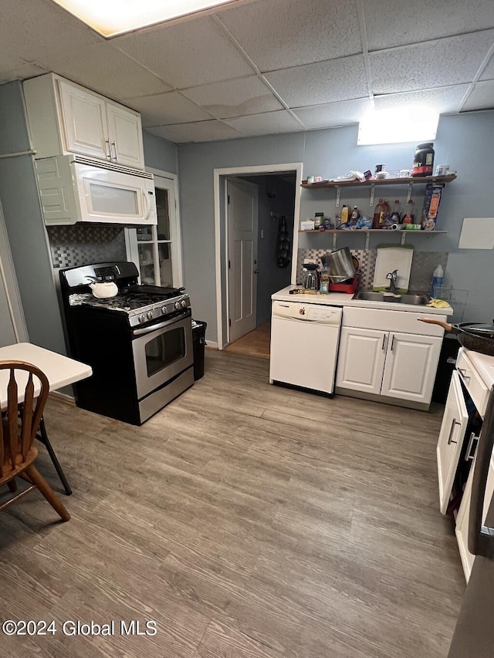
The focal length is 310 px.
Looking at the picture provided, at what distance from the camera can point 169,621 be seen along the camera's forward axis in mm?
1195

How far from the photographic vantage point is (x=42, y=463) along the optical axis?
199 centimetres

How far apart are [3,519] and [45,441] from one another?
41 centimetres

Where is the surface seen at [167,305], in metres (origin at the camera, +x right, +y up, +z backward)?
(-0.62, 0.19, -2.42)

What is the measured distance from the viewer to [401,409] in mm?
2609

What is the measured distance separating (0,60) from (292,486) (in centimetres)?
296

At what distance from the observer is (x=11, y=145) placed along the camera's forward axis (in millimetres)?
2184

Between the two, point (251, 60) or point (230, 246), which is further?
point (230, 246)

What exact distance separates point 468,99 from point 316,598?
3.16 metres

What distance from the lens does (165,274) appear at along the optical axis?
371 cm

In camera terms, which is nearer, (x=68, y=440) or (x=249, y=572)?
(x=249, y=572)

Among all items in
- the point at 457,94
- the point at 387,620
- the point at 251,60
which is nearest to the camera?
the point at 387,620

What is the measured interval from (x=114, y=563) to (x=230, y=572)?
52 cm

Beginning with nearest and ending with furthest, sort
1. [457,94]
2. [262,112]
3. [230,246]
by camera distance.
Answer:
[457,94] → [262,112] → [230,246]

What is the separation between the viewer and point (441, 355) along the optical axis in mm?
2611

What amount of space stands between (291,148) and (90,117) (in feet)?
5.85

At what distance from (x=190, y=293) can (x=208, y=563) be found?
2965mm

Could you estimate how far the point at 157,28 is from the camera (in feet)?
4.81

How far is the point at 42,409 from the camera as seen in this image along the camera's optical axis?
4.41 feet

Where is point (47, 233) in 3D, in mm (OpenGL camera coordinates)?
(-1451, 696, -2266)

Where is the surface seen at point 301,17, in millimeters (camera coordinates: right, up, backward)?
(242, 1386, -1385)

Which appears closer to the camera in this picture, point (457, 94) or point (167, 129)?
point (457, 94)

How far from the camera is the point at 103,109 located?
2223 mm
